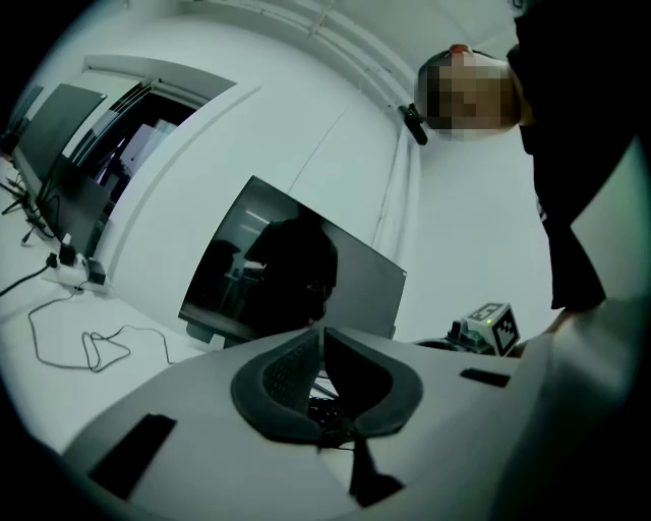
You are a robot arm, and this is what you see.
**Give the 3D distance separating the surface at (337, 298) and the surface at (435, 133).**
230.0 cm or so.

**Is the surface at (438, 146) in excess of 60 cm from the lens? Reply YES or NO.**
YES.

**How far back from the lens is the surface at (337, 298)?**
41.7 cm from the camera.

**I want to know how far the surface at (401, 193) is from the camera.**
Roughly 102.8 cm.

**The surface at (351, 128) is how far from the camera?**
I'd say 83.7 cm.

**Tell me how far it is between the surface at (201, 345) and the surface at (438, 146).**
I get 237.8 cm.

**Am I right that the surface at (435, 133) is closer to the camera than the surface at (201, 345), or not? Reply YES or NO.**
NO.

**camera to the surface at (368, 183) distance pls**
The surface at (368, 183) sits about 86.1 cm away.

